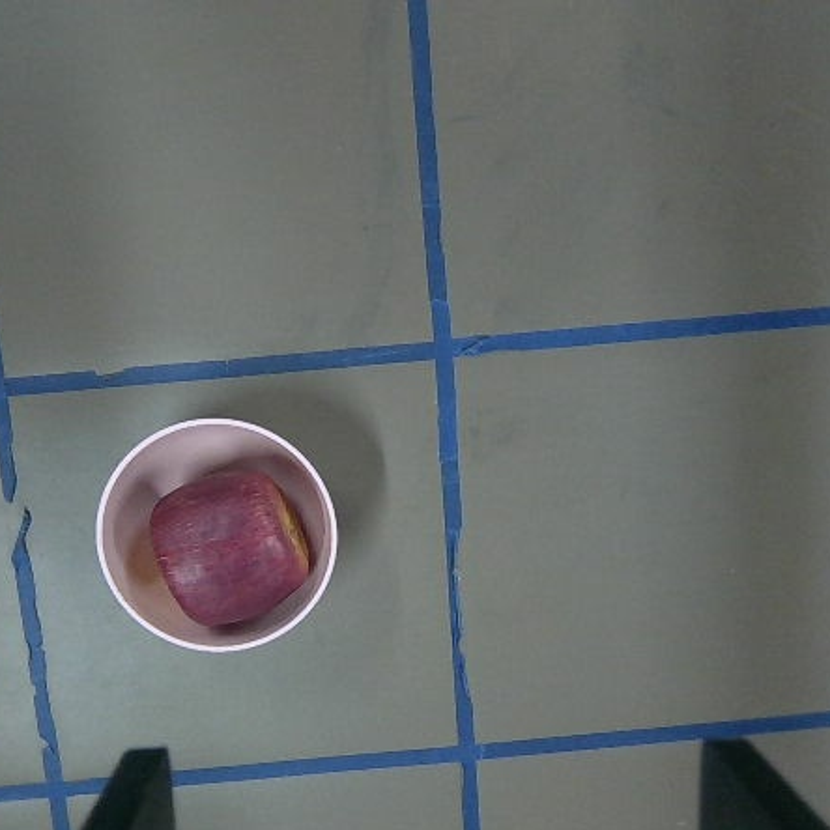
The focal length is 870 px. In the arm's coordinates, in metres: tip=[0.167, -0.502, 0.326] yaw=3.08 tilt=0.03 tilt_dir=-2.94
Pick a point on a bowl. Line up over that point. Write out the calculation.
Bowl: pixel (189, 449)
Spot straight below the gripper: (376, 498)
Error right in the picture ~ -0.100 m
Error up in the picture ~ 0.031 m
Picture right, in the arm's axes = (cos(yaw), sin(yaw)) = (cos(3.08), sin(3.08)) = (-0.998, 0.062)
Picture up, in the arm's axes = (-sin(yaw), cos(yaw)) = (-0.062, -0.998)
Move = error right * picture right + error up * picture up = -0.100 * (-0.998, 0.062) + 0.031 * (-0.062, -0.998) = (0.098, -0.037) m
New position = tip + move = (0.167, -0.502) + (0.098, -0.037) = (0.265, -0.539) m
Distance to move = sqrt(0.098**2 + (-0.037)**2) = 0.105 m
Lined up already (within 0.02 m)? 0.105 >= 0.02, so no
